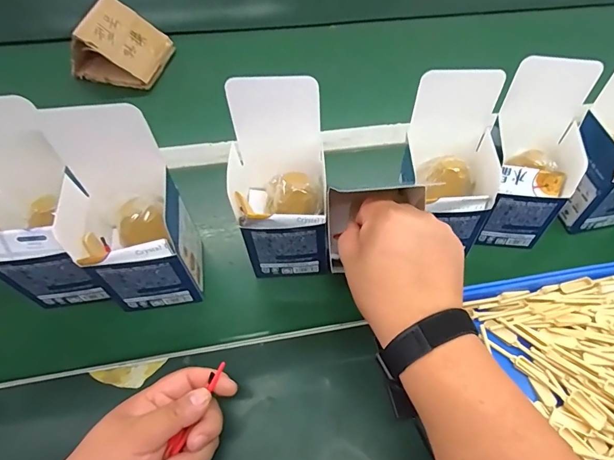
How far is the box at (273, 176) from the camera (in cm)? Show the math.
Edge pixels: (272, 76), (280, 276)
Real size ≈ 19.8 cm
Size in pixels = √((280 - 272)² + (276 - 76)²) = 200 px
Focal length ≈ 400 px
Distance = focal length · real size / size in pixels = 400 · 19.8 / 200 = 39.6 cm
